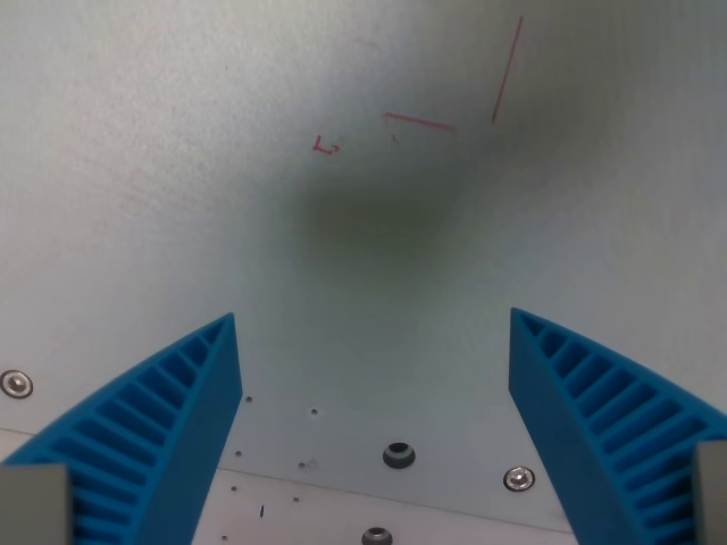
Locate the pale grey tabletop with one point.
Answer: (170, 170)
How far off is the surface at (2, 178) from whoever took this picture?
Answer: 25.6 cm.
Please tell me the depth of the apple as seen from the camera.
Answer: Can't see any apple.
